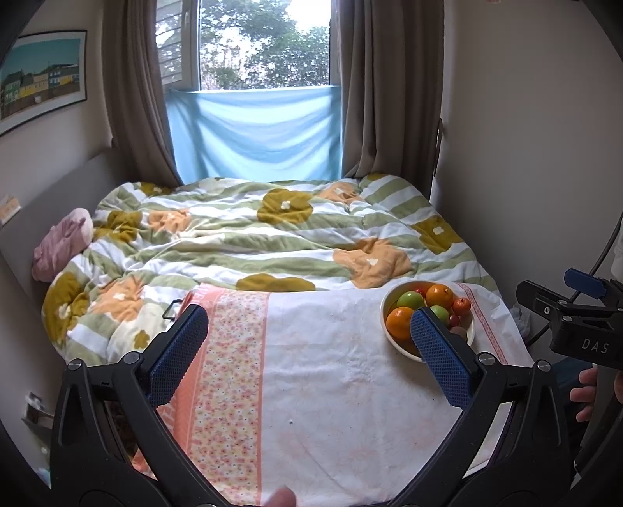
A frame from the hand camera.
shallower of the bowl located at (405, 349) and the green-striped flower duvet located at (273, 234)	the bowl
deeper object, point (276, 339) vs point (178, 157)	point (178, 157)
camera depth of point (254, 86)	125cm
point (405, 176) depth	140cm
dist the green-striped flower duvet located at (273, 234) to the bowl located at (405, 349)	68cm
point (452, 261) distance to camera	76cm
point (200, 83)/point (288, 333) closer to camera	point (288, 333)
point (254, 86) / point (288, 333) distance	143cm
